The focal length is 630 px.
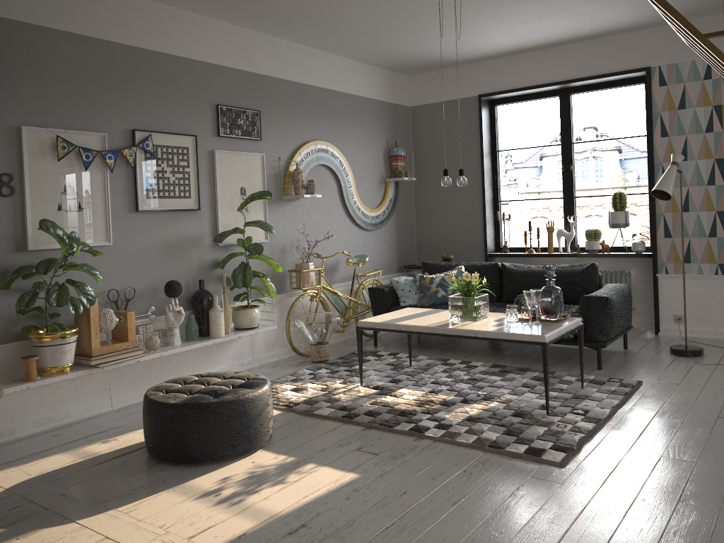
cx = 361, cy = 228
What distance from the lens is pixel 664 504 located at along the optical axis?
267 centimetres

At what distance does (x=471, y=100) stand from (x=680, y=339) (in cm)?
336

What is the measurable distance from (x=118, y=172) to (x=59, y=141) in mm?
494

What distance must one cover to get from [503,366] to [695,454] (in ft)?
6.43

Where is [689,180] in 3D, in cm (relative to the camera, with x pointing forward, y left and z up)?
(596, -312, 46)

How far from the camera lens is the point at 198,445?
329cm

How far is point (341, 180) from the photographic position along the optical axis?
6.56 m

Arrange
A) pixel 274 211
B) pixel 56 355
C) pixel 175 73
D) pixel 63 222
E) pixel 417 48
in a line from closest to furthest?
pixel 56 355 < pixel 63 222 < pixel 175 73 < pixel 274 211 < pixel 417 48

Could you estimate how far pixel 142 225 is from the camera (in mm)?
4666

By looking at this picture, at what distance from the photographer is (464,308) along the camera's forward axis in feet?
14.6

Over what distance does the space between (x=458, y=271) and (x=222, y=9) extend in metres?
3.20

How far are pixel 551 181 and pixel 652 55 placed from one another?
33.1 meters

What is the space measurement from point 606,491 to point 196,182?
366cm

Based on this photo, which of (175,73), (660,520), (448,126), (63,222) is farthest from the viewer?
(448,126)

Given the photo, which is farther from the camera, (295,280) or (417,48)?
(417,48)

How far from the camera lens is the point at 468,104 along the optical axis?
23.9 feet

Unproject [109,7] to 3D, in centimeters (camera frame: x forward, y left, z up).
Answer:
(449, 181, 159)

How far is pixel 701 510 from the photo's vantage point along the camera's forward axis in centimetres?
261

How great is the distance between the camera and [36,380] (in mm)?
3730

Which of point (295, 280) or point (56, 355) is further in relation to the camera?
point (295, 280)

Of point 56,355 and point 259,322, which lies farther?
point 259,322

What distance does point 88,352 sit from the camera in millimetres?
4074

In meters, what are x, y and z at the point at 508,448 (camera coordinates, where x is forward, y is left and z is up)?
(3.31, -0.77, -1.16)
